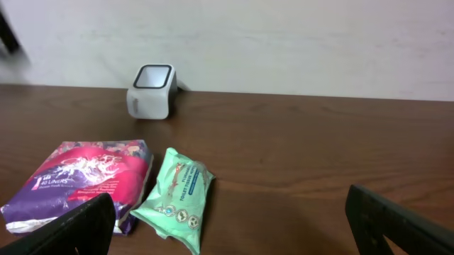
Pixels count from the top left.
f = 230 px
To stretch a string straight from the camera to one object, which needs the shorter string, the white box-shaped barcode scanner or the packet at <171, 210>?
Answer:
The packet
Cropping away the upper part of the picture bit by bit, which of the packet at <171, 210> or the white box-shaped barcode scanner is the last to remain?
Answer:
The packet
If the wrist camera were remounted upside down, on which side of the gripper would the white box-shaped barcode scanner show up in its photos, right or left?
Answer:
Right
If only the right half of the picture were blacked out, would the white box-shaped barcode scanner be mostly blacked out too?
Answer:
No
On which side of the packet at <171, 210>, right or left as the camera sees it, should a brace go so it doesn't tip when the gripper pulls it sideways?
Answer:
Right
